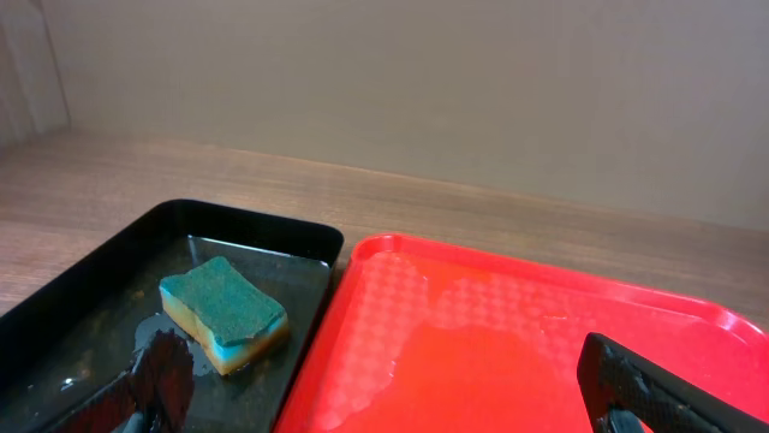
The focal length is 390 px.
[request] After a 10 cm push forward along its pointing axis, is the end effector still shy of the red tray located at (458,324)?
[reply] Yes
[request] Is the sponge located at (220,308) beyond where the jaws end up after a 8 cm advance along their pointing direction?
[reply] Yes
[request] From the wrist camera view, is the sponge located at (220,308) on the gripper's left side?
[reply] Yes
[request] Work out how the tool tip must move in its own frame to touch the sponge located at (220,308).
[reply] Left by 12.0 cm, down by 11.2 cm, forward by 15.4 cm
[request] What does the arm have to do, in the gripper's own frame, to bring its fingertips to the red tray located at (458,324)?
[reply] Right by 6.4 cm, down by 16.4 cm, forward by 19.7 cm
